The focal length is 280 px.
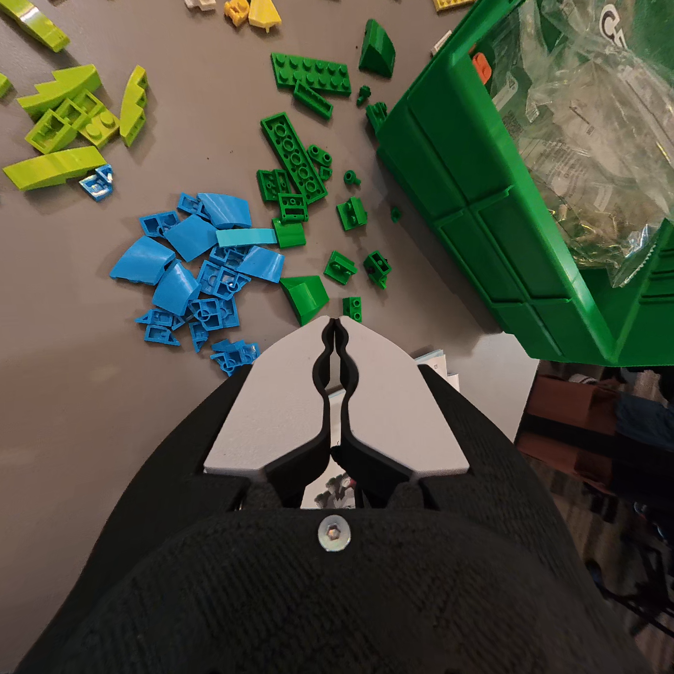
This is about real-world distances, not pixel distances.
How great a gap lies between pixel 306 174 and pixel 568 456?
5.183ft

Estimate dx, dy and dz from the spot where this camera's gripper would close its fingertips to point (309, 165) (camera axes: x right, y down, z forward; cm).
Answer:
(-1.5, -9.2, 2.0)

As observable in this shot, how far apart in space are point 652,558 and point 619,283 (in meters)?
3.256

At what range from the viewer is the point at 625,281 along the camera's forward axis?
186 mm

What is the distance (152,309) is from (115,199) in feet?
0.170

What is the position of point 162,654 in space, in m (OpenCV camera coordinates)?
(-0.023, 0.042, 0.038)

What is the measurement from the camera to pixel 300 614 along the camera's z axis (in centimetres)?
4.1

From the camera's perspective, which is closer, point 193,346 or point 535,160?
point 193,346

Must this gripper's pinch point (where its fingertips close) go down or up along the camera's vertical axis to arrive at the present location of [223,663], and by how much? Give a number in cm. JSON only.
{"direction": "down", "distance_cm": 5.1}

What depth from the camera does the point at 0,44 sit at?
11.2cm

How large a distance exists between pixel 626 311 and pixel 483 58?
0.188 meters

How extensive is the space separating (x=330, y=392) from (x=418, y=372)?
96 mm

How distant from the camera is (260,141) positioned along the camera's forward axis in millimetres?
157

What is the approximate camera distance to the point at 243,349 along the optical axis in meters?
0.151

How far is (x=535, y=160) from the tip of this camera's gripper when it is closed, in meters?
0.181

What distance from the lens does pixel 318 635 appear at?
0.039 m

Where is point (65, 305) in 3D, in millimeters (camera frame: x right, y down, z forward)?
(-118, -14, 123)

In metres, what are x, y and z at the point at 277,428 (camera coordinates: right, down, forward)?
(-0.015, 0.024, 0.074)

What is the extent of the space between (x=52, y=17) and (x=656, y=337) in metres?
0.349

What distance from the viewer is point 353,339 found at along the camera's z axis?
0.109m

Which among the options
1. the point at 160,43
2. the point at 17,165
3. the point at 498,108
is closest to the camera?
the point at 17,165

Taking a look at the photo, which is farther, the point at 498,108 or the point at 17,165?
the point at 498,108

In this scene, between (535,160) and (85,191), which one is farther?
(535,160)

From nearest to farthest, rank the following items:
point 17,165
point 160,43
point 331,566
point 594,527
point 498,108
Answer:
point 331,566
point 17,165
point 160,43
point 498,108
point 594,527

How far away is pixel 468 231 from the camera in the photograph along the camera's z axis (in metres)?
0.170

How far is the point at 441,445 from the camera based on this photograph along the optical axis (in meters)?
0.069

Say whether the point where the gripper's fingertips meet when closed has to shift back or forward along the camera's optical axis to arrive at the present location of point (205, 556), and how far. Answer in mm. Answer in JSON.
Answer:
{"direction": "back", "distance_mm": 98}
